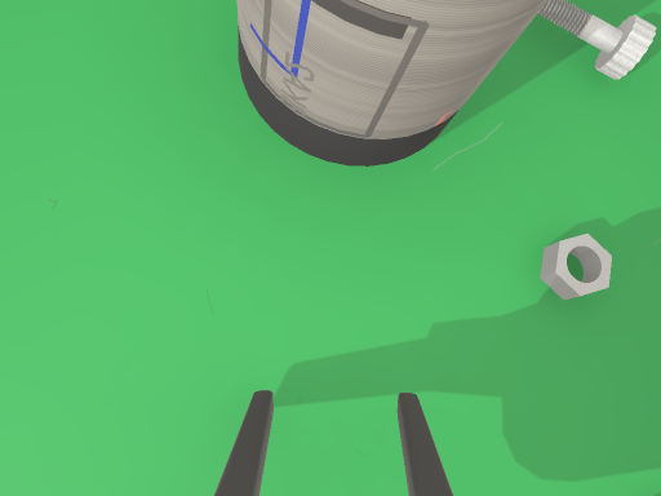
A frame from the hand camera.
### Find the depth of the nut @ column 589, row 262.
126 millimeters

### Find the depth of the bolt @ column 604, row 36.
134 millimeters

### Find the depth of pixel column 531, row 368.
121 millimeters

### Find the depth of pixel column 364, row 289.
119 millimeters

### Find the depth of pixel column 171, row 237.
115 millimeters

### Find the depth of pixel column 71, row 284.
110 millimeters

